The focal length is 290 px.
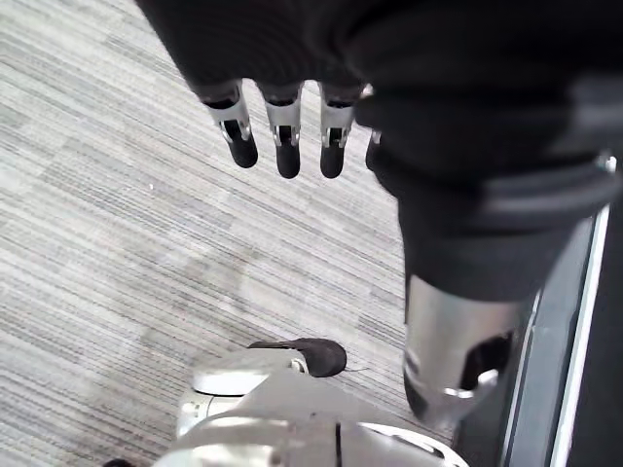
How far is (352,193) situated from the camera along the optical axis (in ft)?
2.145

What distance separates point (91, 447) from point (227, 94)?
0.604m

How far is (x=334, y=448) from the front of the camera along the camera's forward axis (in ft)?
0.487

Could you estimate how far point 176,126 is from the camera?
1.973ft

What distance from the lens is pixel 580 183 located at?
5.6 cm

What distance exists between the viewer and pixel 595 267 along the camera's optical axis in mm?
563

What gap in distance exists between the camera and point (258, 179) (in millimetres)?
615

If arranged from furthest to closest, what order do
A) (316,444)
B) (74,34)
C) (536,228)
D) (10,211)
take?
(74,34)
(10,211)
(316,444)
(536,228)

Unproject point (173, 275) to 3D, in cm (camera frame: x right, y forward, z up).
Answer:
(-27.0, 54.0, -5.9)

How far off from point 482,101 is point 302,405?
0.216 metres

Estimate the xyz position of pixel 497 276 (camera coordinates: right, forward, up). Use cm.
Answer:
(4.0, 6.9, -0.8)

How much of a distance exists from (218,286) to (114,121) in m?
0.384

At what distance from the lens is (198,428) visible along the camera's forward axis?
6.70 inches

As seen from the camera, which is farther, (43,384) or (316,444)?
(43,384)

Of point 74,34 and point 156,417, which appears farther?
point 74,34

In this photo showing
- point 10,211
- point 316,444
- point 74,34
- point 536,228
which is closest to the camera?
point 536,228

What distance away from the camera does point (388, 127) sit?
6.2cm

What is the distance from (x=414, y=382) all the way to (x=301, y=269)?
491 mm

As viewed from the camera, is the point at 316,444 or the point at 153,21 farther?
the point at 316,444

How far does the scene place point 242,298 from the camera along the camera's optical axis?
0.554m

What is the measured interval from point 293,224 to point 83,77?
506 millimetres

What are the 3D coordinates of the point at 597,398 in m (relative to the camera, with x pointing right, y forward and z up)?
(0.448, 0.484, -0.253)

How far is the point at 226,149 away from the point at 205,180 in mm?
81
